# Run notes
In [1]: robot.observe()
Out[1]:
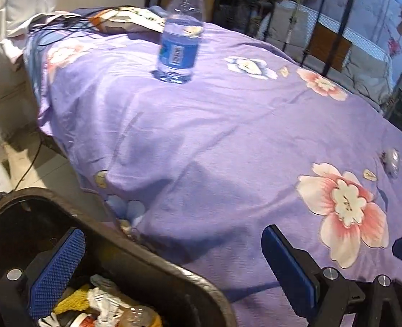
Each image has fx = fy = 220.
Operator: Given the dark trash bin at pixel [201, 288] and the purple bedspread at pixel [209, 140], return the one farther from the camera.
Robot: purple bedspread
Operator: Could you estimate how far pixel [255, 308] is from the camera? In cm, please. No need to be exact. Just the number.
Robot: 18
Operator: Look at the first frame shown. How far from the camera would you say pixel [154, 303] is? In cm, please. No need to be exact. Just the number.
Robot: 27
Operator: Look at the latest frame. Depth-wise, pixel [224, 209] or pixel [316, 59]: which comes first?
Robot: pixel [224, 209]
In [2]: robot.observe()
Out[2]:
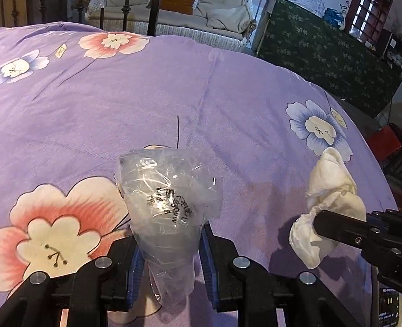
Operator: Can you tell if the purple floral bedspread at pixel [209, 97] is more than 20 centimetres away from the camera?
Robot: yes
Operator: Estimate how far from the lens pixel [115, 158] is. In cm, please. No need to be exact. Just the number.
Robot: 21
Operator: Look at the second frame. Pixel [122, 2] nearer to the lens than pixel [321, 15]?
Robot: yes
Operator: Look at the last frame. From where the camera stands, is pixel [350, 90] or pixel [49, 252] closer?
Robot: pixel [49, 252]
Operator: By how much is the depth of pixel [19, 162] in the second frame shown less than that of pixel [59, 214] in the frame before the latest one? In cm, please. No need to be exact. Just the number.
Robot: 4
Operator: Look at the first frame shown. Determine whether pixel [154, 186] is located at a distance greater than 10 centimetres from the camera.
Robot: yes
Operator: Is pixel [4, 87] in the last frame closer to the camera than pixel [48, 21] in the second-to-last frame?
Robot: yes
